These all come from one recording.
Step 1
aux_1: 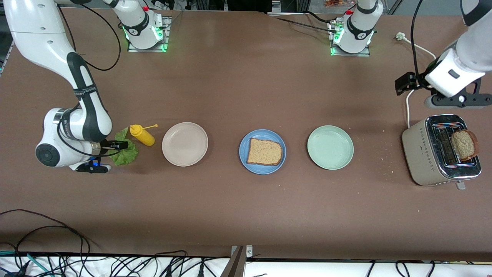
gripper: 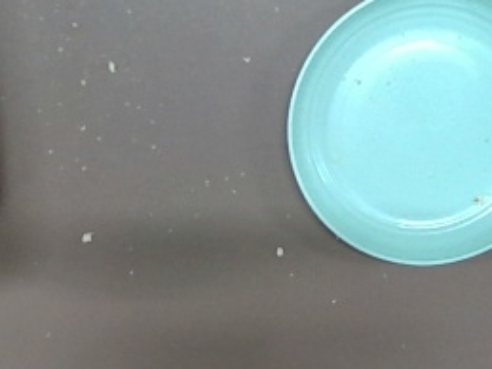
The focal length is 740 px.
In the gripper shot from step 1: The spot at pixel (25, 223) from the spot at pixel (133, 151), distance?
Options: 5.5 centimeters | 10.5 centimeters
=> 10.5 centimeters
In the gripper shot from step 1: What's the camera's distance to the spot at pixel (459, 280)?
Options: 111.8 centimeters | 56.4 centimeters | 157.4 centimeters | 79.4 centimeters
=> 56.4 centimeters
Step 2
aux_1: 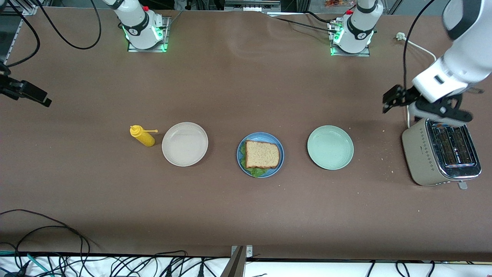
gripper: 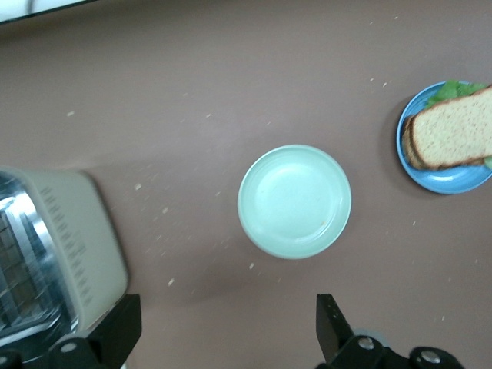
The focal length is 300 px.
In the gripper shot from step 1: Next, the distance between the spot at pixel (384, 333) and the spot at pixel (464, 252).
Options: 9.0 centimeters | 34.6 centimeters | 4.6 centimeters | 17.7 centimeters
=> 9.0 centimeters
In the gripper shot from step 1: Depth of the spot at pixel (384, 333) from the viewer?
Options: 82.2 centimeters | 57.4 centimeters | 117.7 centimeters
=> 57.4 centimeters
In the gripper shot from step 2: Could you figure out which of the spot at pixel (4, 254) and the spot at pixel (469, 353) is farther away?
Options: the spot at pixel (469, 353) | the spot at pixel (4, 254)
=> the spot at pixel (469, 353)
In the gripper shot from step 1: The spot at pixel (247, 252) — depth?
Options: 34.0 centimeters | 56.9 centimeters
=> 56.9 centimeters
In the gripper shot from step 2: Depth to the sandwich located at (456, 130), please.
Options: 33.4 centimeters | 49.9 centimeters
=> 49.9 centimeters
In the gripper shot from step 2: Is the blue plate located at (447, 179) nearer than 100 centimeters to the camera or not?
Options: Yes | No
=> Yes
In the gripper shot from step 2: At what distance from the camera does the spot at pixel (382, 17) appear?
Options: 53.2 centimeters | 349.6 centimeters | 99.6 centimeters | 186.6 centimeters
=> 53.2 centimeters
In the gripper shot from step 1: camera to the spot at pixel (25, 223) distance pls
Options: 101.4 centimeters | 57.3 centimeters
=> 57.3 centimeters
